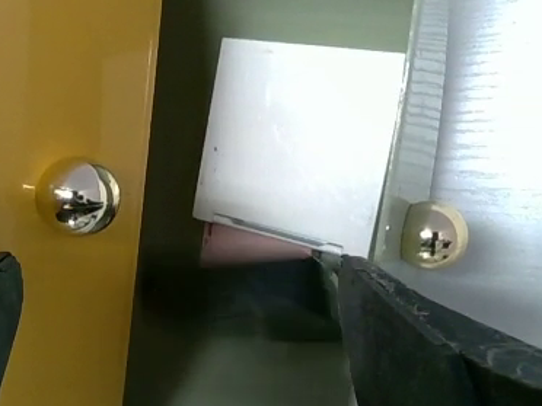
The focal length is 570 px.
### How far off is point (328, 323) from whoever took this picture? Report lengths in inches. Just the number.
7.2

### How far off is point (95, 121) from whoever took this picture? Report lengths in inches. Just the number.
6.7

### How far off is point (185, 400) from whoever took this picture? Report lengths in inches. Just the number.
7.9

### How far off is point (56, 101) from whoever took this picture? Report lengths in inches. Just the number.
6.1

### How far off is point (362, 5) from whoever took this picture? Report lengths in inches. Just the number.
6.9

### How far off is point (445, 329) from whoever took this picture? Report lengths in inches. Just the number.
3.9

